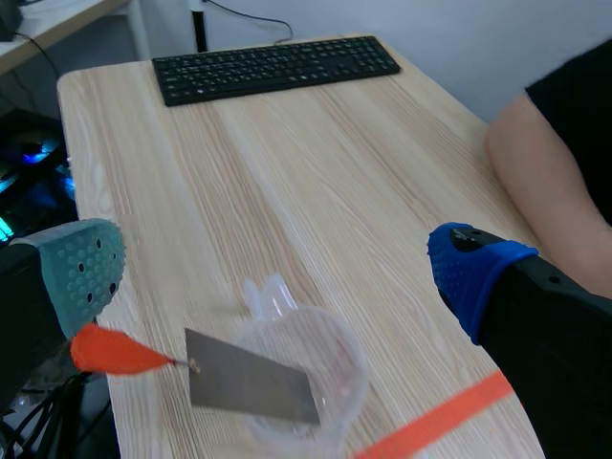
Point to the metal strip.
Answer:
(251,387)

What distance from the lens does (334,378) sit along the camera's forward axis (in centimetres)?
32.7

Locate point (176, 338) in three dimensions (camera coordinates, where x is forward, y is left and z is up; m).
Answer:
(0.337, 0.123, -0.100)

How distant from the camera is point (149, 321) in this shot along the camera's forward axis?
0.345 m

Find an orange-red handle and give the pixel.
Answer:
(111, 351)

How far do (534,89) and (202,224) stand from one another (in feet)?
1.519

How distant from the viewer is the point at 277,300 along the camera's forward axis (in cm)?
29.0

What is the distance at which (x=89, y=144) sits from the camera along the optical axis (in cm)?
48.4

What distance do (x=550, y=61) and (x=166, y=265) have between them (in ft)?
2.377

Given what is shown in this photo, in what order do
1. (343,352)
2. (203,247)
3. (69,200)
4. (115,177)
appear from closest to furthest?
(343,352) < (203,247) < (115,177) < (69,200)

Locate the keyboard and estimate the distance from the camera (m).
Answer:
(277, 65), 0.625 m

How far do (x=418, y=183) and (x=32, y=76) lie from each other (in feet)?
3.480

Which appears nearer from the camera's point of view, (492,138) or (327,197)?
(327,197)

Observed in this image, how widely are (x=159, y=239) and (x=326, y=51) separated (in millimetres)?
466

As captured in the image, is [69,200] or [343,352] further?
[69,200]

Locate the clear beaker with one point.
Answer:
[316,363]

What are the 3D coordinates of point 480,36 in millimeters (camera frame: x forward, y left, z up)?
(682, -311, 352)

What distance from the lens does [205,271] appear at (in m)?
0.384

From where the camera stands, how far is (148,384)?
31.0cm

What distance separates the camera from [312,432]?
0.298m

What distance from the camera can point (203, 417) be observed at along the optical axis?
0.299 m
